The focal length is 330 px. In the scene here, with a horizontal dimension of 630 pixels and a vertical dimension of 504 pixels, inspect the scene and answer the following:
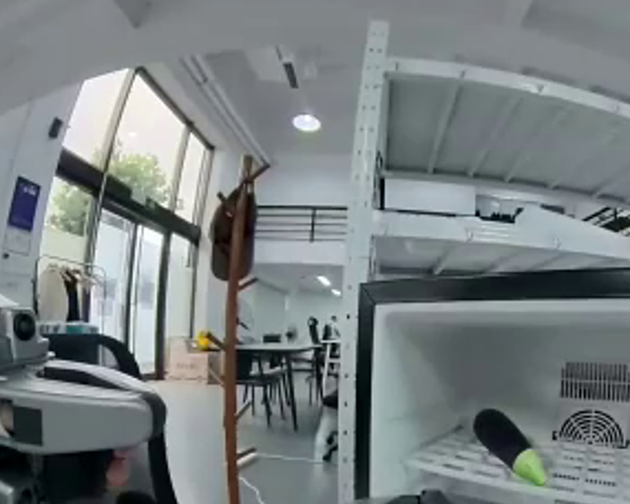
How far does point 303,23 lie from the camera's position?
1.58m

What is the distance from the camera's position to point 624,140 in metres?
0.75

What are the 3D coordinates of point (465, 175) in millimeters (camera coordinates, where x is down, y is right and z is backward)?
(-329, 584, -1267)

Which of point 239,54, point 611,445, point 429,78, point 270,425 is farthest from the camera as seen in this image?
point 239,54

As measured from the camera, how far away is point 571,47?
1.27 m

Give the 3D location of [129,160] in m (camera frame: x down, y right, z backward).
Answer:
(-1.300, -2.572, -4.694)

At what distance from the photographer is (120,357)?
0.79 meters

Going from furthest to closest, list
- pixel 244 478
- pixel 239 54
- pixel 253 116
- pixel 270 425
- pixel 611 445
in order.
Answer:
pixel 253 116 > pixel 239 54 > pixel 270 425 > pixel 244 478 > pixel 611 445

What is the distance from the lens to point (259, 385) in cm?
325.8

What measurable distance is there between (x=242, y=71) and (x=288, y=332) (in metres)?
4.33

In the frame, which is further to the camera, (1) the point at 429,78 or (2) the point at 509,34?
(2) the point at 509,34

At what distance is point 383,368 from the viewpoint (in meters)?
0.29

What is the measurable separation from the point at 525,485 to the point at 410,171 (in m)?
1.26

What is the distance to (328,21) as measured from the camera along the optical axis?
154.9 centimetres

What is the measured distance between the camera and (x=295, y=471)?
1.94 metres

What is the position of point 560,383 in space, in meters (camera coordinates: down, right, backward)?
(0.155, 0.296, -0.311)

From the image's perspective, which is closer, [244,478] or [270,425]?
[244,478]

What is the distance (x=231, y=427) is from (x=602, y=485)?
94.3cm

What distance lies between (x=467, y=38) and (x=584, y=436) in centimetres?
174.2

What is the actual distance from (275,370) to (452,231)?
10.729ft

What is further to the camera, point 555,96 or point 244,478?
point 244,478

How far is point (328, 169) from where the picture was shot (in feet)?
22.59

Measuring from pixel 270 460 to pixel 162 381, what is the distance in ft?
11.83
